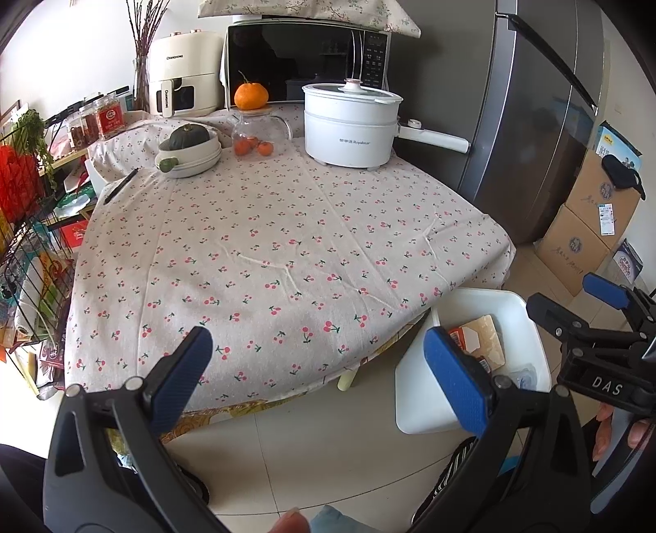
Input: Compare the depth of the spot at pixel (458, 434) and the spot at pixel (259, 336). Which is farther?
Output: The spot at pixel (458, 434) is the farther one.
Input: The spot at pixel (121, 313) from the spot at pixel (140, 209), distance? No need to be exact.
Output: I'd say 0.27 meters.
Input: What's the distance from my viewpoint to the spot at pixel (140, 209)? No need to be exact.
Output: It's roughly 0.41 meters from the lens.
